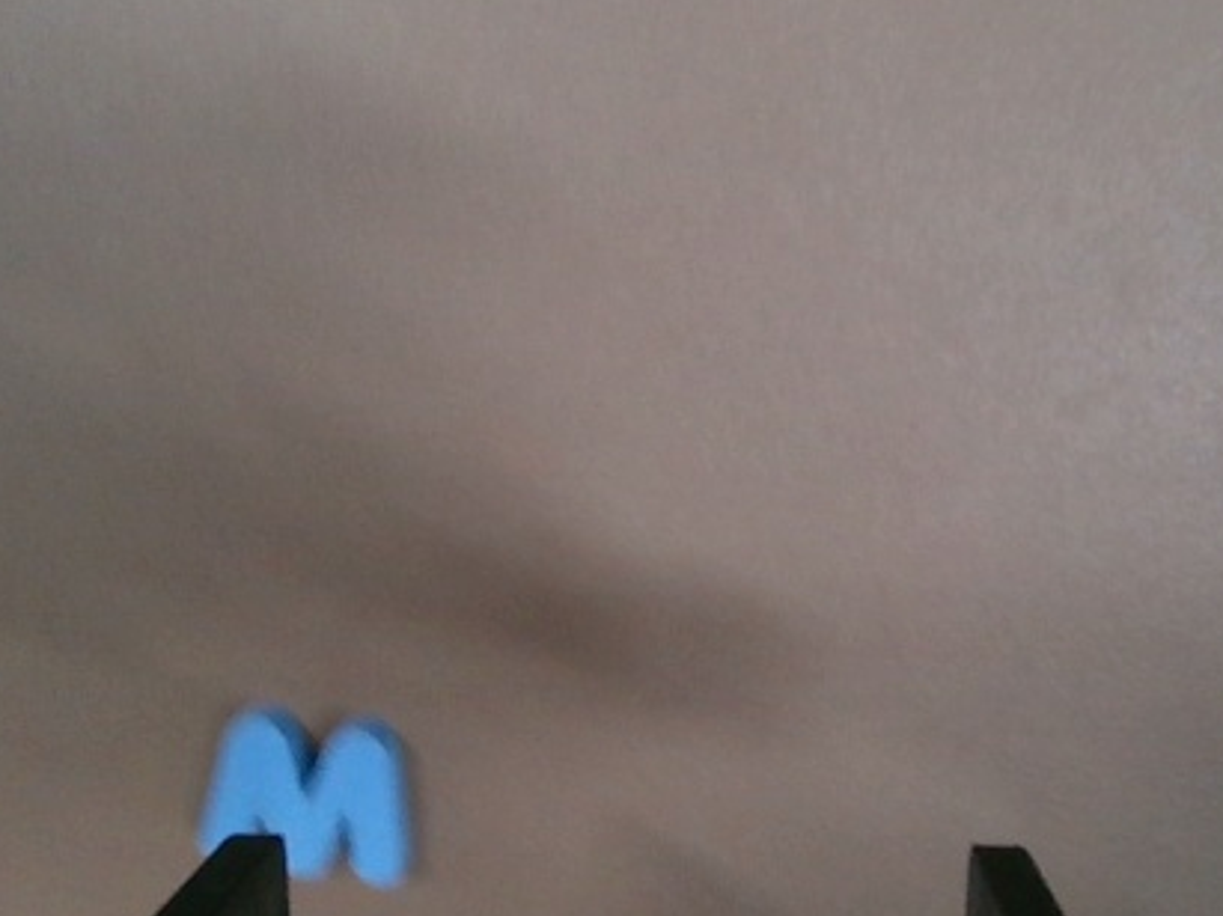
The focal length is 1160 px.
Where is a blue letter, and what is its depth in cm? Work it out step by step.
Position in the image: (331, 795)
Edges: (211, 784), (409, 807)
Apparent size = sqrt((409 - 211)**2 + (807 - 784)**2) = 199 px
True size ~ 3.8 cm
Distance from the camera = focal length * true size / apparent size = 1160 * 3.8 / 199 = 22.2 cm
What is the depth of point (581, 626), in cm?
22.3
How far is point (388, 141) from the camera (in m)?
0.20
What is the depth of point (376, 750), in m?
0.22
